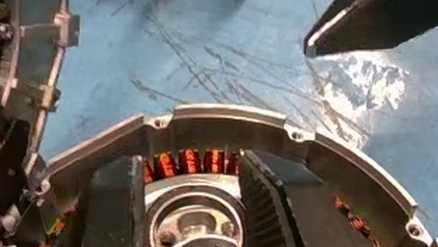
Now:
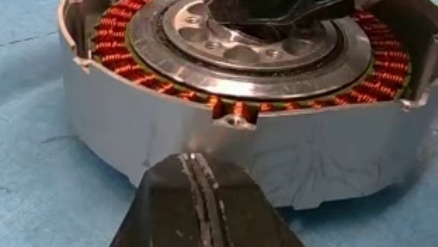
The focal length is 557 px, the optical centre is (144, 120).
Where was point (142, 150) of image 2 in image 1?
out of view
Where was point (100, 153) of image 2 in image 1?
out of view
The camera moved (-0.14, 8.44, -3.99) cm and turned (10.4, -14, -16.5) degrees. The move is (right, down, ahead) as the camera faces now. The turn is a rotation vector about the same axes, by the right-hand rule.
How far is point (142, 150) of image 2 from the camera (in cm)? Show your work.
In image 1: out of view, so can't triangulate
Depth by eye ~ 11.8 cm
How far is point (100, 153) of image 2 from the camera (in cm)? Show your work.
In image 1: out of view, so can't triangulate
Depth by eye ~ 12.9 cm
